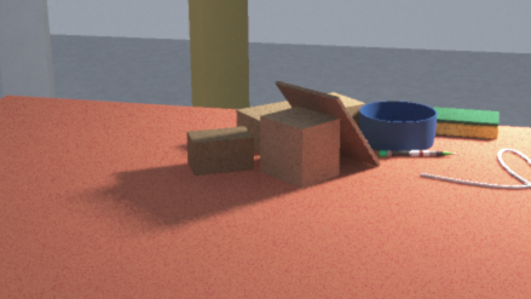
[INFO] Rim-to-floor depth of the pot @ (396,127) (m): 0.05 m
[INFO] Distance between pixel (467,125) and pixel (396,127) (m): 0.15 m
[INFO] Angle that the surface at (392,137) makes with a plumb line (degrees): 2°
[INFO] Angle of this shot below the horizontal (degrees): 19°
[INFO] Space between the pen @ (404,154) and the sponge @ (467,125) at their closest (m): 0.10 m
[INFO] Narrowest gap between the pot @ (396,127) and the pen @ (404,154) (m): 0.01 m
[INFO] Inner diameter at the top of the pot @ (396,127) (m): 0.11 m
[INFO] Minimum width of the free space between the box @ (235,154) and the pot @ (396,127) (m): 0.19 m
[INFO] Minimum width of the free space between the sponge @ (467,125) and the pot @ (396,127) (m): 0.01 m
